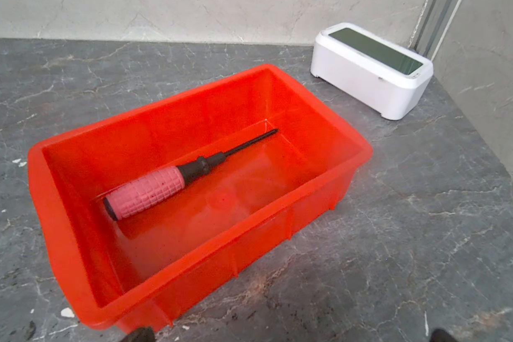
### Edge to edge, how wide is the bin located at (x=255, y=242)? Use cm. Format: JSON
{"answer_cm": 14.1}

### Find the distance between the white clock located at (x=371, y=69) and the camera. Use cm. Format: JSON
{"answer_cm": 31.3}

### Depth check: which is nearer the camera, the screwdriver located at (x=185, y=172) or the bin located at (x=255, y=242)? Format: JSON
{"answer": "bin"}

